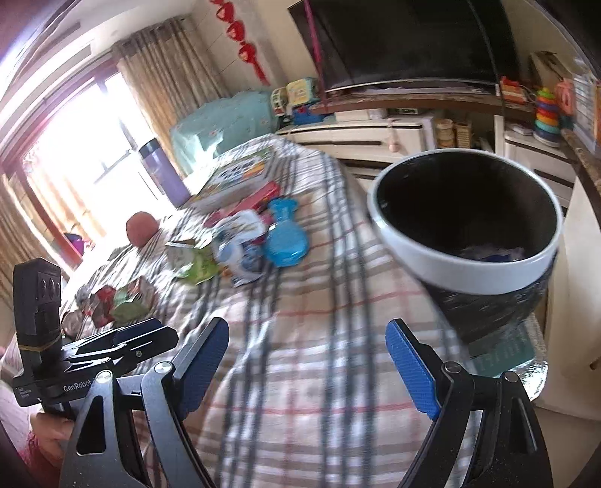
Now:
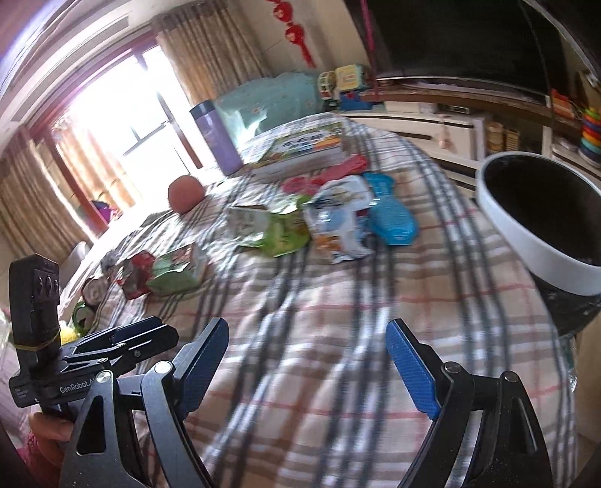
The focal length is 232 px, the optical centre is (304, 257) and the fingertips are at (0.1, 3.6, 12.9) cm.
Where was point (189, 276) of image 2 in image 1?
[140, 305]
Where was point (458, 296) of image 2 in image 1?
[332, 308]
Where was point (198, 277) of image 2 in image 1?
[147, 305]
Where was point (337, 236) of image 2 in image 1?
[228, 266]
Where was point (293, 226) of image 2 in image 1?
[208, 257]
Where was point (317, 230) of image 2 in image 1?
[218, 260]
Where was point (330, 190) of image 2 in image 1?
[226, 225]
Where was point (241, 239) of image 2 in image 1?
[176, 271]
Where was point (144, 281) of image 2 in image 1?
[108, 311]
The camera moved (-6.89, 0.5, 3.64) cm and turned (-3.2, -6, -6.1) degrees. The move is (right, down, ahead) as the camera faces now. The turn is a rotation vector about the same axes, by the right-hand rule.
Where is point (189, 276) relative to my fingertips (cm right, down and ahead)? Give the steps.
In image 1: (140, 305)
Lens distortion: too large to triangulate
Depth ≈ 22.9 cm
Right of the camera ≈ -12.5 cm
Down from the camera ≈ 2.1 cm
From the fingertips = (right, down, depth) - fingertips = (-12.5, 2.1, 22.9) - (0.1, 3.6, 12.9) = (-12.6, -1.5, 10.0) cm
Between the fingers? no
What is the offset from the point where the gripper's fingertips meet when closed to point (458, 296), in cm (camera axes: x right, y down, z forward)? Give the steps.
In image 1: (332, 308)
Lens distortion: too large to triangulate
Depth ≈ 12.6 cm
Right of the camera ≈ 10.0 cm
Down from the camera ≈ 2.6 cm
From the fingertips = (right, down, depth) - fingertips = (10.0, 2.6, 12.6) - (0.1, 3.6, 12.9) = (9.9, -1.0, -0.3) cm
Between the fingers? no
